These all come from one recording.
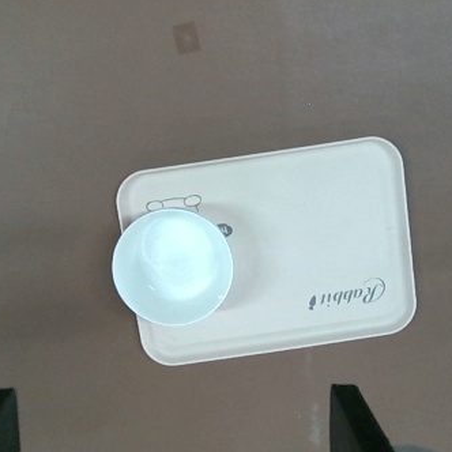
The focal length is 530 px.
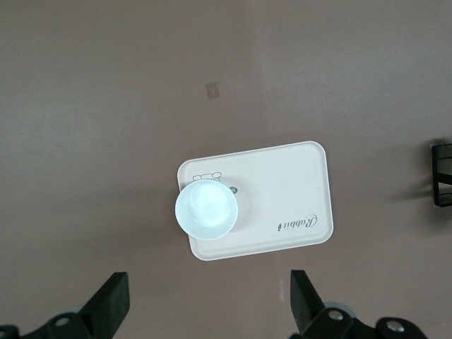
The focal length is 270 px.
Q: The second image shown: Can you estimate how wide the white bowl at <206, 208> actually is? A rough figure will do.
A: 12 cm.
